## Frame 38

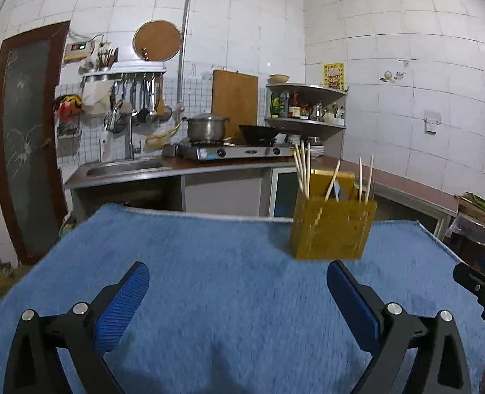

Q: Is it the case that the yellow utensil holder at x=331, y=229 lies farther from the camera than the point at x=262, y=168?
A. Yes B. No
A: B
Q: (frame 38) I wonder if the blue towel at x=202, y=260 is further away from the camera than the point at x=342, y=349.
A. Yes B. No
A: A
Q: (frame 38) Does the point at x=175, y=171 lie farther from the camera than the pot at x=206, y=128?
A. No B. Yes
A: A
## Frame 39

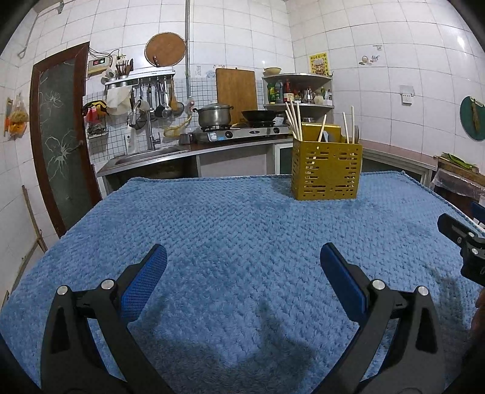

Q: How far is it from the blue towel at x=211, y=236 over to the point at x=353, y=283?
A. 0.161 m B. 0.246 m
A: B
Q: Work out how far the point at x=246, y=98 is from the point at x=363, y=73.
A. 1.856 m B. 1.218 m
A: B
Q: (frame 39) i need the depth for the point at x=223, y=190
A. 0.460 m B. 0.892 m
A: A
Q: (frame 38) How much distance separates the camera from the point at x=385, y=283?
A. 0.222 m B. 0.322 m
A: B
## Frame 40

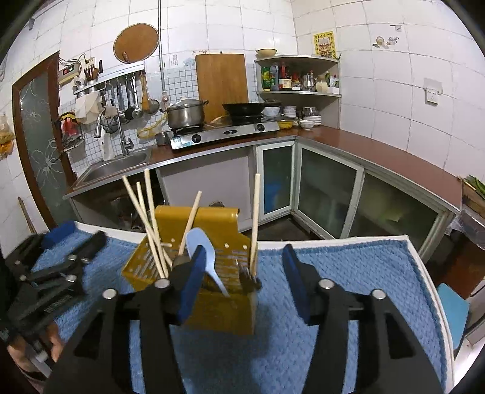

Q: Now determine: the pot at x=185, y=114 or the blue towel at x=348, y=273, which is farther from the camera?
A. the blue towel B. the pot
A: B
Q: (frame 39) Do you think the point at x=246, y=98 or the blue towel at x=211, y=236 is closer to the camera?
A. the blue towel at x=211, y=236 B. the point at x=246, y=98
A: A
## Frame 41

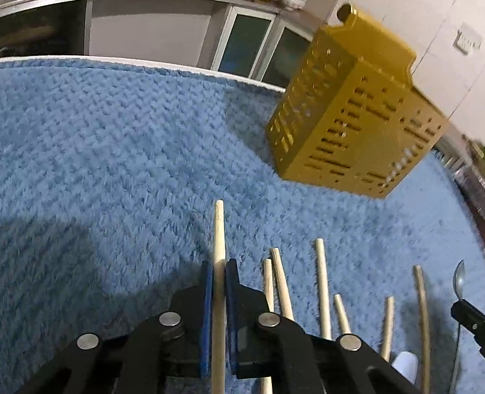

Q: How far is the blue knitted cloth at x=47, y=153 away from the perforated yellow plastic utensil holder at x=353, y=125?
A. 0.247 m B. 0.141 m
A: A
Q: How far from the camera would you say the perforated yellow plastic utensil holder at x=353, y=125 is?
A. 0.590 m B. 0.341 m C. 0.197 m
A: C
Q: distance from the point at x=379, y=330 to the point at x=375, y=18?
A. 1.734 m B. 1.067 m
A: A
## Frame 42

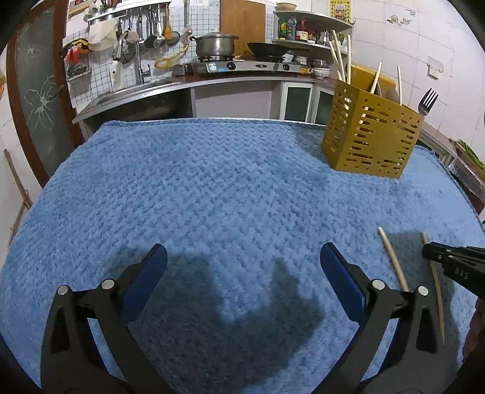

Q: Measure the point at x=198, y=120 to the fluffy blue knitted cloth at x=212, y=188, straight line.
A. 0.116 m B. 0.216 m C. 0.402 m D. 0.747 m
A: B
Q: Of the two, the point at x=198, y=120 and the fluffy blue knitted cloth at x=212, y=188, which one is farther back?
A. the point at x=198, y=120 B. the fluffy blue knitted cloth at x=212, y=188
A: A
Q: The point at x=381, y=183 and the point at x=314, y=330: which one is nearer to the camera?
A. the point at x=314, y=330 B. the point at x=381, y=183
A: A
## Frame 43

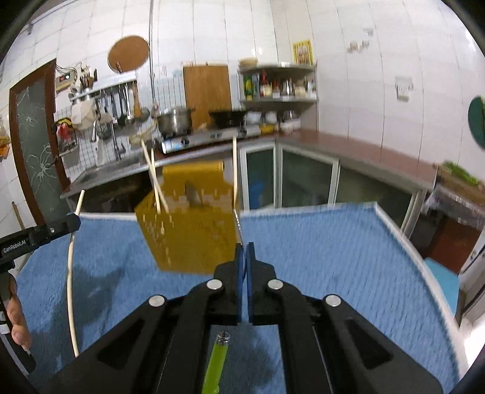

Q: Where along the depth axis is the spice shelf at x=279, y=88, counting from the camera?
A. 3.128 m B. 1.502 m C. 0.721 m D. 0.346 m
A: B
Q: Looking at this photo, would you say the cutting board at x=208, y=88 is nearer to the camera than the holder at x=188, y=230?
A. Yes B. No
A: B
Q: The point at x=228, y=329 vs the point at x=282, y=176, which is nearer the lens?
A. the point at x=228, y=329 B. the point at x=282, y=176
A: A
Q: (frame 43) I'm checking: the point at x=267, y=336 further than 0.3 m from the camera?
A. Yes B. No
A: B
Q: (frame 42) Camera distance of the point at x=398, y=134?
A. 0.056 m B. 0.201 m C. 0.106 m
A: B
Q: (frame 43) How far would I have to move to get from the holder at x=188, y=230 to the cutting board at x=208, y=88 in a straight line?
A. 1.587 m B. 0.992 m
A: A
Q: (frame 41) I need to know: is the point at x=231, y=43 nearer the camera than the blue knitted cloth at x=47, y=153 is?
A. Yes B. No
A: B
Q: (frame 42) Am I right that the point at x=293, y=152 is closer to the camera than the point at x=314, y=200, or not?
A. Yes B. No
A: B
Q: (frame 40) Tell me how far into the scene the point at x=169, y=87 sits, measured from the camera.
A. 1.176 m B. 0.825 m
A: A
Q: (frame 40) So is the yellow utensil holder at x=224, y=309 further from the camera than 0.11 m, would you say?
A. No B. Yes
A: B
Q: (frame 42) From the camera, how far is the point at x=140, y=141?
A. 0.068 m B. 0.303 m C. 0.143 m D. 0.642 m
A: B
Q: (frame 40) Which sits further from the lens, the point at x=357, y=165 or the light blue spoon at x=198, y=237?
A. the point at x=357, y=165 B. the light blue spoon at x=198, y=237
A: A
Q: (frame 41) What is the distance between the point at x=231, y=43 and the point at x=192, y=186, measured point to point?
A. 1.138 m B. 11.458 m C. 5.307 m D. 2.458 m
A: A
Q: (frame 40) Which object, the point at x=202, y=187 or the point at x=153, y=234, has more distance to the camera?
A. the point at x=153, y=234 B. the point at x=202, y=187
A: B
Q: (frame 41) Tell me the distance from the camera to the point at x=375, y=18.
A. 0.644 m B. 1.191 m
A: B
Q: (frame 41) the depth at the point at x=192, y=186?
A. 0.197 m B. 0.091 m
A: A
